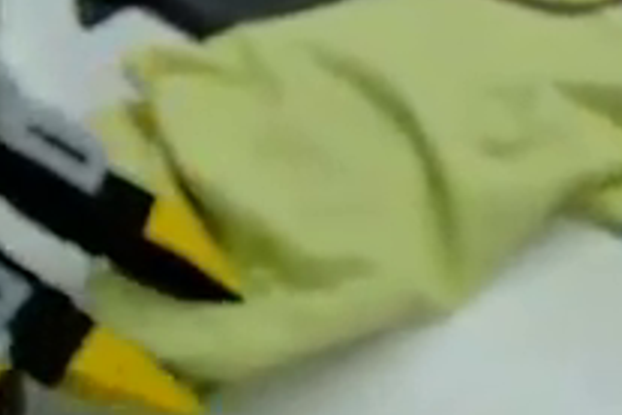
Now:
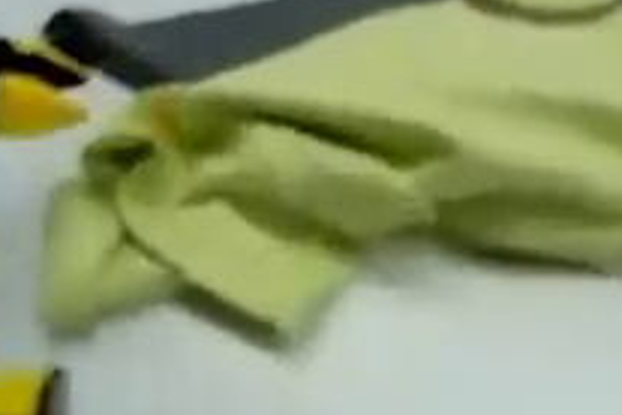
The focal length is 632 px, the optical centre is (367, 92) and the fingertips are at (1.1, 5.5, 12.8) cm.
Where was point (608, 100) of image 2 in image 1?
[582, 87]
